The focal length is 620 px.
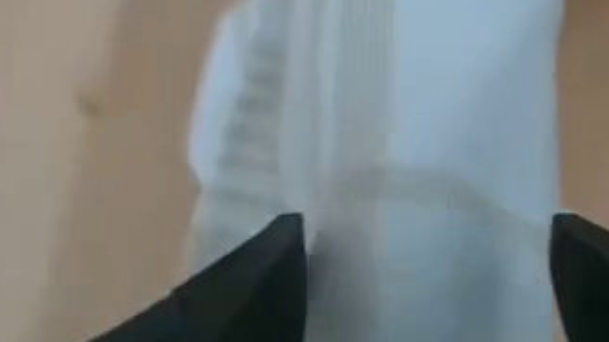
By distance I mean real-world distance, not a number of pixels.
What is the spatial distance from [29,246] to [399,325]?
10.1 cm

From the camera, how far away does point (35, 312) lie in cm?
16.0

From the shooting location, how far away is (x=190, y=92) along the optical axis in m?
0.18

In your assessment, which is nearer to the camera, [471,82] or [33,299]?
[471,82]

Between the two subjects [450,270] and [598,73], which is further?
[598,73]

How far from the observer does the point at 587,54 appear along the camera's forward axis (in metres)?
0.20

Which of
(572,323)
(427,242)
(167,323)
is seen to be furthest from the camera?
(427,242)

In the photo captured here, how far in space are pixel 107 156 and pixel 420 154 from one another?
0.297 ft

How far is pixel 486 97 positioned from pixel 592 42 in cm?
9.6

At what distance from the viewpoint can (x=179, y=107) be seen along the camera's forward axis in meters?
0.18

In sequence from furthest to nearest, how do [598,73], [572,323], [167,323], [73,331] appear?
[598,73]
[73,331]
[572,323]
[167,323]

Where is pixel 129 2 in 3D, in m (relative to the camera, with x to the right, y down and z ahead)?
(-0.050, -0.048, 0.181)

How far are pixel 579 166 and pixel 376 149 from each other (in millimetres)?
98

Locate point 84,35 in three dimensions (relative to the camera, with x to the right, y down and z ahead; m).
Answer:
(-0.061, -0.038, 0.178)

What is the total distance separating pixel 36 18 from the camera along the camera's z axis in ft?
0.58

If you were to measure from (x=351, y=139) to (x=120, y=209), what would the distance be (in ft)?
0.25

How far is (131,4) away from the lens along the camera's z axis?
181 mm

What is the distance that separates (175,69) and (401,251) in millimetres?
94

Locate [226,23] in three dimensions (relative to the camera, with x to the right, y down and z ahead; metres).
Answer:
(-0.022, -0.043, 0.182)

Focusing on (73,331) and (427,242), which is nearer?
(427,242)

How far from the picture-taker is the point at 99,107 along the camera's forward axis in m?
0.17

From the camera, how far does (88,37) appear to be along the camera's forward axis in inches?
7.01

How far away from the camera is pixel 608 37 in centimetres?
19.8
